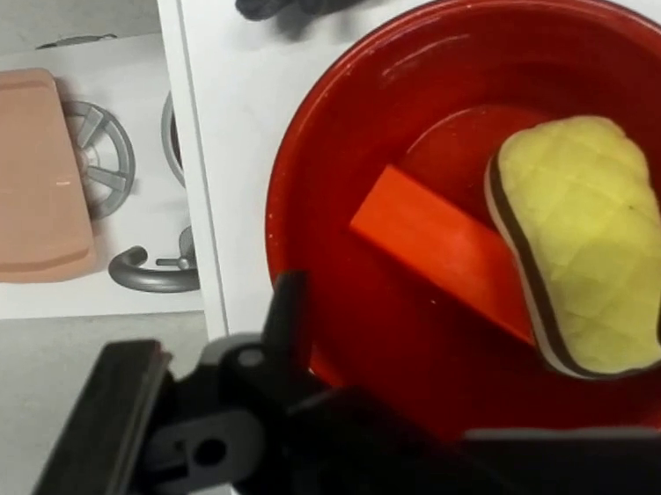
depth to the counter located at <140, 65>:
684 millimetres
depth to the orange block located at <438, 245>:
240 millimetres
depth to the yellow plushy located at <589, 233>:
197 millimetres
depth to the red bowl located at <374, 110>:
234 millimetres
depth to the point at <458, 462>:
81 millimetres
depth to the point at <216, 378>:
114 millimetres
